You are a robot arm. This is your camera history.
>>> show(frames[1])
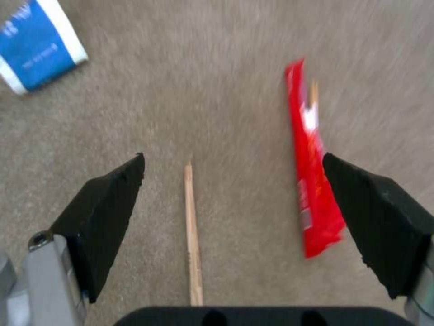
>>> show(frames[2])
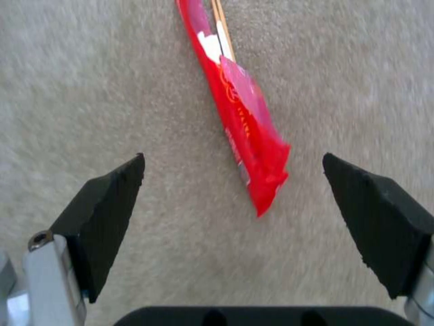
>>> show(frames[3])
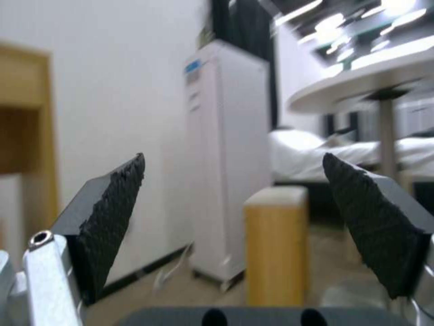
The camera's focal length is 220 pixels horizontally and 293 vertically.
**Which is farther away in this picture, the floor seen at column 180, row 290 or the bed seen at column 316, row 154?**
The bed.

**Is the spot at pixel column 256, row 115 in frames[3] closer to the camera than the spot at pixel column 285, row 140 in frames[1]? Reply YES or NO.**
NO.

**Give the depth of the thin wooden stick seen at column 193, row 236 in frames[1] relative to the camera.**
34.5 cm.

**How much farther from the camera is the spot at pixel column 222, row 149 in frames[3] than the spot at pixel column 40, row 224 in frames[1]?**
84.4 cm.

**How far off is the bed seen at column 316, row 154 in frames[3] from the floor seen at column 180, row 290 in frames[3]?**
137.6 cm.

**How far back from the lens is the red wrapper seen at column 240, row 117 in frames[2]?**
23.1 cm.

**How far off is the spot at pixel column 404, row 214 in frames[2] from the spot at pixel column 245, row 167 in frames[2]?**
16.5 cm.

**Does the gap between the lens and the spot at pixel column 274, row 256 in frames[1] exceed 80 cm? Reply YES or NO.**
NO.

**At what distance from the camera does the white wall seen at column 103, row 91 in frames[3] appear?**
126.6 cm.

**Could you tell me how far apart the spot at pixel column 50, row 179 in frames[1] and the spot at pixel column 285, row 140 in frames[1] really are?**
42.0 cm.

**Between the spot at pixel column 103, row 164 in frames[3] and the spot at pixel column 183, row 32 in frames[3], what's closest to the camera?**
The spot at pixel column 103, row 164 in frames[3].

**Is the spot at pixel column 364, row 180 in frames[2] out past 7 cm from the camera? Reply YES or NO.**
YES.

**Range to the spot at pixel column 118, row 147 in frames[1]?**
39.3 cm.

